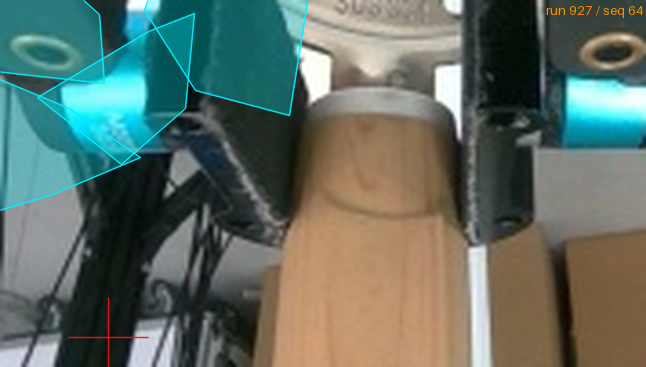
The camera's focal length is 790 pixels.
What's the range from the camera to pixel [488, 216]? 100 mm.
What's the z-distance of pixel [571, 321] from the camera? 1851 mm.
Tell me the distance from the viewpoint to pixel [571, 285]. 1853 mm.
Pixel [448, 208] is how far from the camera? 108 mm.
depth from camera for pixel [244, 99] 89 mm.
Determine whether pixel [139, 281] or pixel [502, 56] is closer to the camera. Pixel [502, 56].
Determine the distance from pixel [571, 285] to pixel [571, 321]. 89 mm.
